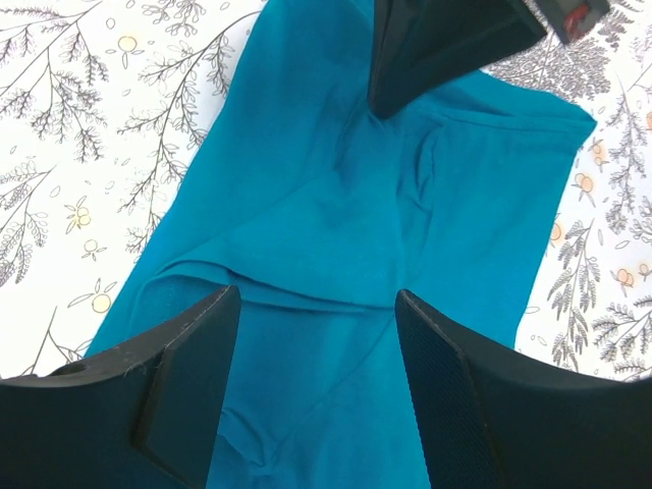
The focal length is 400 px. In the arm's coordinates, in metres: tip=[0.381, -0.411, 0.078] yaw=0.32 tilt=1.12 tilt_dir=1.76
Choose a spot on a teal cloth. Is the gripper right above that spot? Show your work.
Teal cloth: at (320, 206)
Where the gripper would land: (292, 304)
Error right in the image ~ 0.015 m
Error up in the image ~ 0.052 m
Image right, in the arm's axes = (cos(yaw), sin(yaw)) = (cos(0.32), sin(0.32)) = (0.949, 0.315)
Image up, in the arm's axes = (-sin(yaw), cos(yaw)) = (-0.315, 0.949)
Move = error right * image right + error up * image up = 0.015 * (0.949, 0.315) + 0.052 * (-0.315, 0.949) = (-0.002, 0.054) m
Target = tip + move = (0.381, -0.411) + (-0.002, 0.054) = (0.379, -0.357) m
Distance to move = sqrt((-0.002)**2 + 0.054**2) = 0.054 m
Lined up (within 0.02 m)? 0.054 >= 0.02, so no
